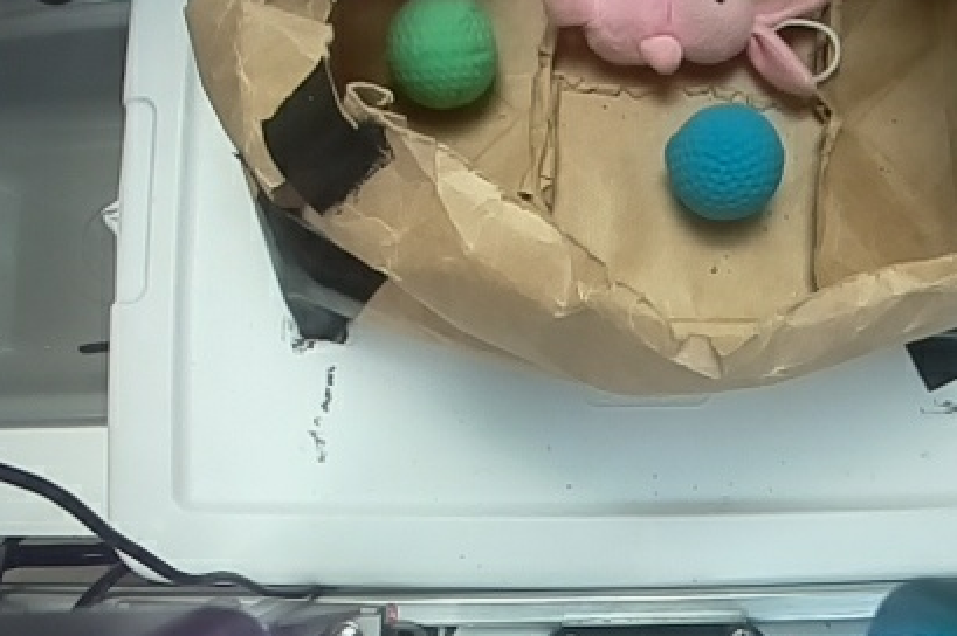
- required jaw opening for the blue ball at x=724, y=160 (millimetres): 41
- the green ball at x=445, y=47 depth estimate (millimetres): 281
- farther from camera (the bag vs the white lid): white lid
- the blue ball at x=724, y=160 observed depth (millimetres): 268
